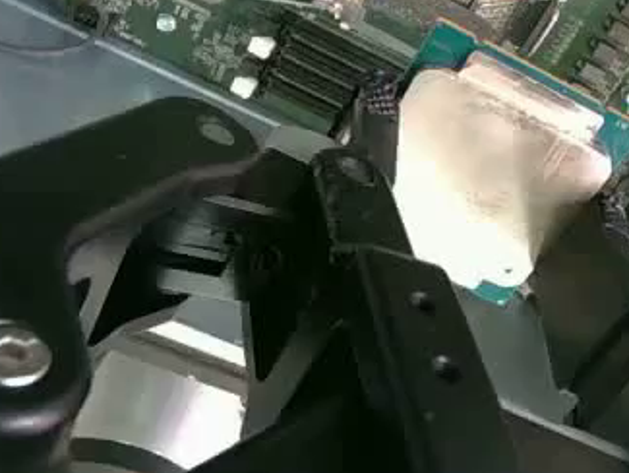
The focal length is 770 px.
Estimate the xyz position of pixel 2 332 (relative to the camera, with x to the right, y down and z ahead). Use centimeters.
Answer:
(-2.5, 0.8, 6.7)

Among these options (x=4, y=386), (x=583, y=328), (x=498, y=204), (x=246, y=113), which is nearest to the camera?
(x=4, y=386)

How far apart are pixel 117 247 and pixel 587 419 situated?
72 millimetres

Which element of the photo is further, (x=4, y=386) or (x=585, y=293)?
(x=585, y=293)

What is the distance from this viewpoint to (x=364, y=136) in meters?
0.131

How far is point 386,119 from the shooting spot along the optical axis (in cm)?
13.5

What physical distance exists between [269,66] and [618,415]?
0.834 ft

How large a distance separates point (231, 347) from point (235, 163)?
0.139 metres

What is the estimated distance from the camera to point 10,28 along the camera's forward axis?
1.050 feet

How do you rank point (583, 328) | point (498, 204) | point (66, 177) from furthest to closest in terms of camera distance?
point (498, 204)
point (583, 328)
point (66, 177)

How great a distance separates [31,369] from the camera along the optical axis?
65 mm

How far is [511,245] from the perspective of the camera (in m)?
0.153

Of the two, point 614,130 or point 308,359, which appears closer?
point 308,359

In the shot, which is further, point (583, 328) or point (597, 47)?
point (597, 47)

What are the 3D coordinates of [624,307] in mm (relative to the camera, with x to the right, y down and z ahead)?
(51, 12, 121)

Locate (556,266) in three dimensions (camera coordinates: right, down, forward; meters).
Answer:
(0.048, 0.006, 0.148)

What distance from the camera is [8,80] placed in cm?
29.7

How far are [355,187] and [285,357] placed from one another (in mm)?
26

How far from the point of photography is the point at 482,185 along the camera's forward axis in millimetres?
149

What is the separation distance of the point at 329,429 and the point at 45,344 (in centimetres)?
2.7

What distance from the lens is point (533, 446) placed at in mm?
83

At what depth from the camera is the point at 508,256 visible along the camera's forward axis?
15.4 centimetres

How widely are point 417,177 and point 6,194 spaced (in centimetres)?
8.4
